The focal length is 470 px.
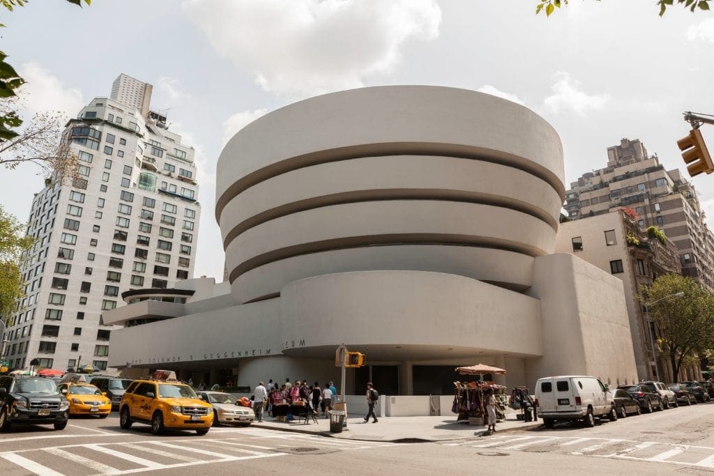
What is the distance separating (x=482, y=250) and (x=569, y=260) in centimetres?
766

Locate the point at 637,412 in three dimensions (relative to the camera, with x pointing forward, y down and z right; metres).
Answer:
(25.84, 9.65, 15.48)

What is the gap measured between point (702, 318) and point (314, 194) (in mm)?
39663

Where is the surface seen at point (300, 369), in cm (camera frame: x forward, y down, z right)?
(3350, 937, -401)

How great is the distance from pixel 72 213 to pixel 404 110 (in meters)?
65.0

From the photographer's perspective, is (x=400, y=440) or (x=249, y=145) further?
(x=249, y=145)

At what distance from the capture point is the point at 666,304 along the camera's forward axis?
4662 centimetres

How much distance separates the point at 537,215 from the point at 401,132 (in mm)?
14121

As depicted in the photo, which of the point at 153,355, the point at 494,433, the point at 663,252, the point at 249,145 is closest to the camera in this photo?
the point at 494,433

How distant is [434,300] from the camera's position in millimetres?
28344

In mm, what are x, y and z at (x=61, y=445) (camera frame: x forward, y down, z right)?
(12000, 5322, -7581)

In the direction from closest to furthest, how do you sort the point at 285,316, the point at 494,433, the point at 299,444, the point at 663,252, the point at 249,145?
1. the point at 299,444
2. the point at 494,433
3. the point at 285,316
4. the point at 249,145
5. the point at 663,252

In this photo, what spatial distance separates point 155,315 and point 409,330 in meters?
35.6

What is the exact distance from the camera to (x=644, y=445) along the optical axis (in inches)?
523

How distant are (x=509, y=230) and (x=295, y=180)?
1638 centimetres

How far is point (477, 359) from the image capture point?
34.4 m

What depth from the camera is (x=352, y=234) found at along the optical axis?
33.3 metres

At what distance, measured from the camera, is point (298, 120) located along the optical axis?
35.5 metres

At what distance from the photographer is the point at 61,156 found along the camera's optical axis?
488 inches

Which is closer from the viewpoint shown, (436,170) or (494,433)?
(494,433)

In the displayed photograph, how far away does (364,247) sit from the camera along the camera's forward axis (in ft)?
110

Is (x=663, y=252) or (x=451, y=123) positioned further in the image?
(x=663, y=252)

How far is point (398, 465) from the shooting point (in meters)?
9.95
